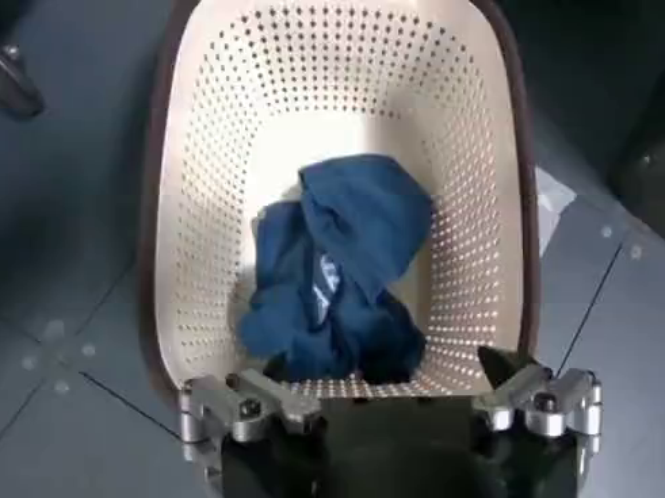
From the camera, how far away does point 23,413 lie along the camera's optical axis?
528 millimetres

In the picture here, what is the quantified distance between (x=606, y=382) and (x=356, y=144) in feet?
1.450

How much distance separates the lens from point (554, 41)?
645 mm

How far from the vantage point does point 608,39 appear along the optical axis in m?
0.648

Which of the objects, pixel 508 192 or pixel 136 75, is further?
pixel 136 75

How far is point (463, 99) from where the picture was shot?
1.454ft

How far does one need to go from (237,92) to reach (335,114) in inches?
5.19

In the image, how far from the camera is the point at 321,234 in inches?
19.32

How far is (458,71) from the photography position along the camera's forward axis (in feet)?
1.429

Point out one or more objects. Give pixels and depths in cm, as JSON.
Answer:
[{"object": "basket wall", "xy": [476, 176], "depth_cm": 43.7}, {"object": "blue cloth", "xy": [340, 265], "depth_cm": 48.9}]

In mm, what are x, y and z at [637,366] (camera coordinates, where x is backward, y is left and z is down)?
(-546, -396, 152)

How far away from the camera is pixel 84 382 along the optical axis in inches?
21.12

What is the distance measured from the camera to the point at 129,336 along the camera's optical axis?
0.549m

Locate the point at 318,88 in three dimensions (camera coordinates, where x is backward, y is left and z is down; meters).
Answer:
(-0.541, 0.015, -0.192)

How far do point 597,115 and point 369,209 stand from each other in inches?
15.52

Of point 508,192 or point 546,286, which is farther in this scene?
point 546,286

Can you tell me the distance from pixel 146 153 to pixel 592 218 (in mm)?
552
